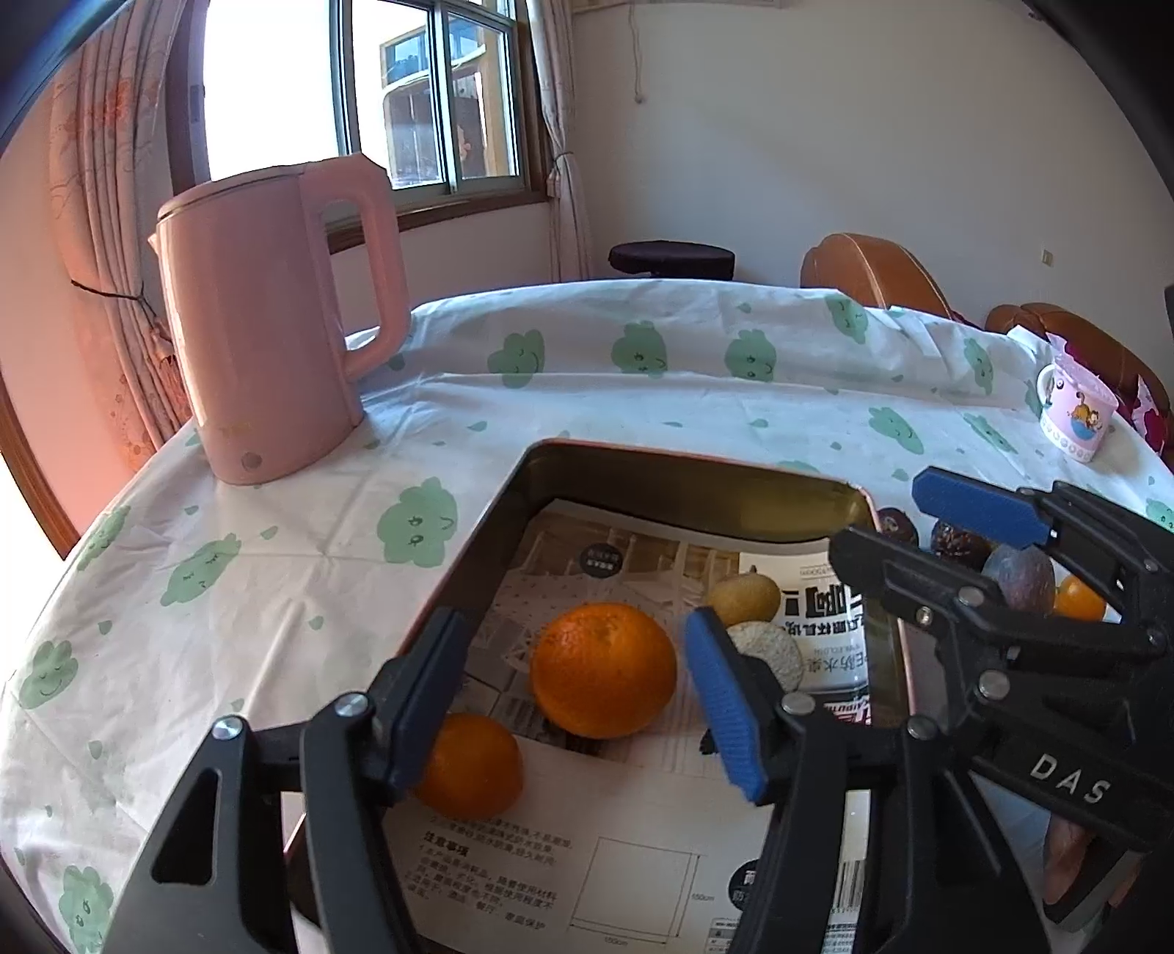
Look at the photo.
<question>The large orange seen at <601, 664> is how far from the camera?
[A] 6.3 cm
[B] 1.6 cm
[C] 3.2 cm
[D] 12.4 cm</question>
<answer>[D] 12.4 cm</answer>
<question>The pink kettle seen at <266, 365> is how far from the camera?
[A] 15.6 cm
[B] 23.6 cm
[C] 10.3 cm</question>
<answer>[B] 23.6 cm</answer>
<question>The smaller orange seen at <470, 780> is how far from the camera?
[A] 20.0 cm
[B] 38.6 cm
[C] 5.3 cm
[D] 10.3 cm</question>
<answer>[D] 10.3 cm</answer>
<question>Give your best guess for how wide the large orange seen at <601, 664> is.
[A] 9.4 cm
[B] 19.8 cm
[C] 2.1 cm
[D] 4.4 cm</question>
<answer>[D] 4.4 cm</answer>
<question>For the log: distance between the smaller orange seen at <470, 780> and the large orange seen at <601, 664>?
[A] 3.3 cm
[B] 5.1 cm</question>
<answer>[B] 5.1 cm</answer>
